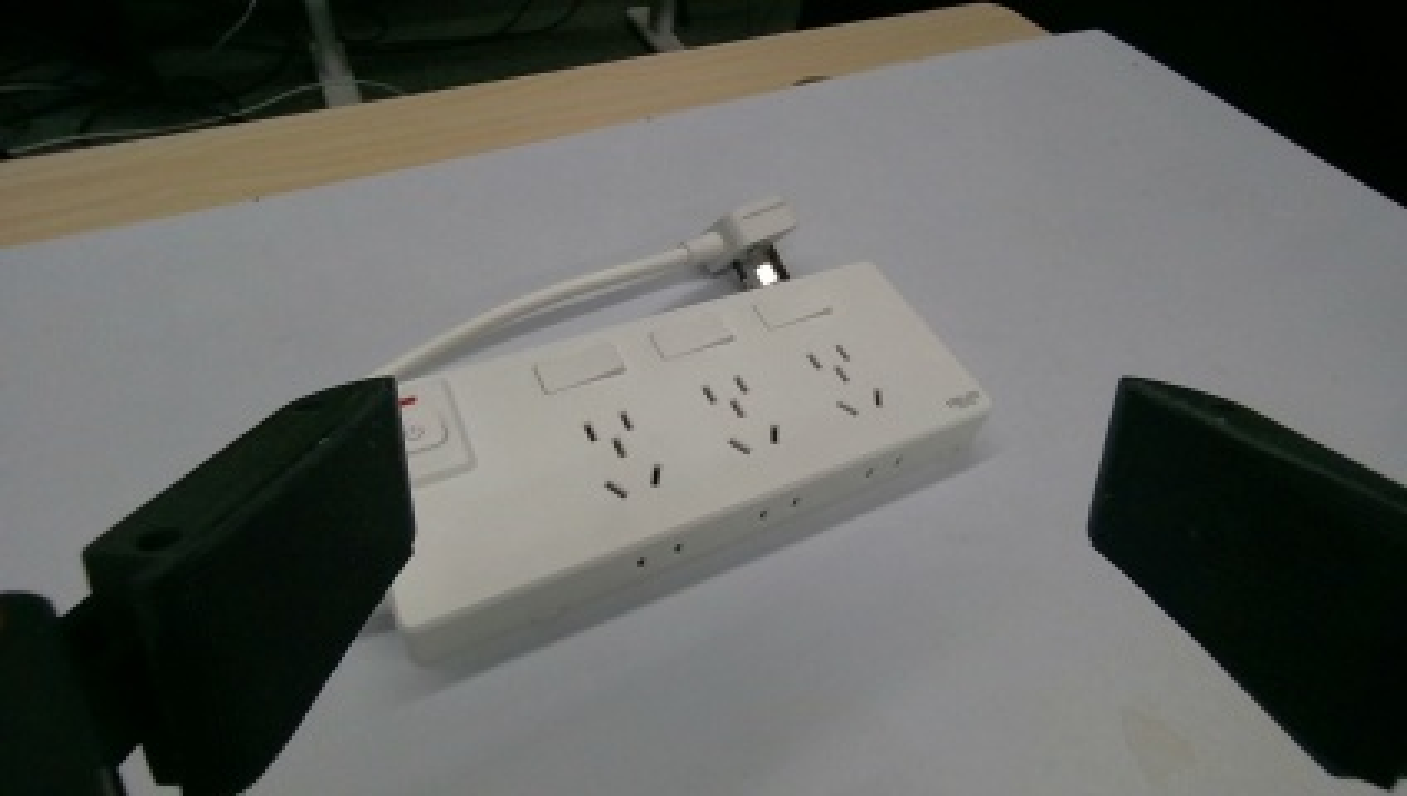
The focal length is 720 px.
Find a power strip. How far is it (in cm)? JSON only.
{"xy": [612, 449], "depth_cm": 23.3}
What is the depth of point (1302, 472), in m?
0.069
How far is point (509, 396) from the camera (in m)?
0.241
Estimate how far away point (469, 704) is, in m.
0.204
